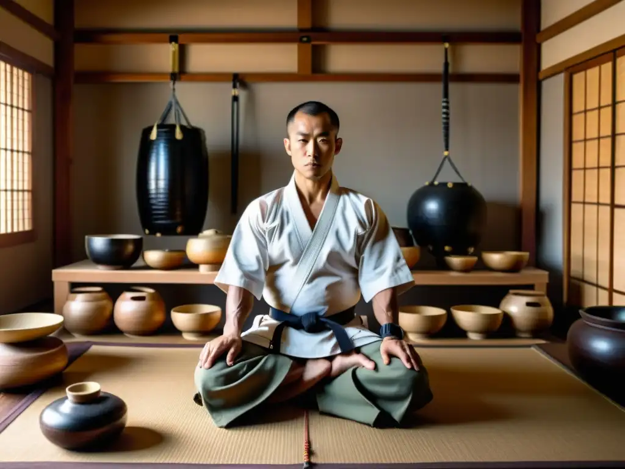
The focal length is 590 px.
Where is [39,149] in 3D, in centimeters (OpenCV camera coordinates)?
(-202, -63, 436)

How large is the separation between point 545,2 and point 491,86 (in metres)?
0.71

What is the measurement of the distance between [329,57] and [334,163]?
83 centimetres

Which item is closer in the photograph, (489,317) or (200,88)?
(489,317)

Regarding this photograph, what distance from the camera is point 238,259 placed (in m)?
2.51

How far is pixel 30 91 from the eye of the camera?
13.7 ft

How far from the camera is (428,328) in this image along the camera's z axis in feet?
12.0

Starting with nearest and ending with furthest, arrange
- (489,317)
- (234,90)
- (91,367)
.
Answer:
(91,367) < (489,317) < (234,90)

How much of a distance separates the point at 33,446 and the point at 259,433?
783 mm

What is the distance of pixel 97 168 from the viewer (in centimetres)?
465

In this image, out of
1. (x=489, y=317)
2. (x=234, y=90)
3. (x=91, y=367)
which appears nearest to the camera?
(x=91, y=367)

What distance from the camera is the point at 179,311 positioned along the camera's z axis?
3766mm

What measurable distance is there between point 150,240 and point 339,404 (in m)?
2.81

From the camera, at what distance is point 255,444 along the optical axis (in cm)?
209

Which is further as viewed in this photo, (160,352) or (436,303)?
(436,303)

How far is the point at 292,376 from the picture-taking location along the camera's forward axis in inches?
94.9

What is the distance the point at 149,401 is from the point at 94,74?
2.99 metres

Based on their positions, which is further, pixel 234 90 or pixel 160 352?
pixel 234 90

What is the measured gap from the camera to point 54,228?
454 cm

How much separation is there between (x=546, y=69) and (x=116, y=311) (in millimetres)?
3526

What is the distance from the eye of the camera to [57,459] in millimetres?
1938

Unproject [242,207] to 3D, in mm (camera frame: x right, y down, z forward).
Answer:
(-557, -210, 4645)

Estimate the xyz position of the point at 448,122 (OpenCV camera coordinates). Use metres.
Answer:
(1.04, -0.85, 4.48)
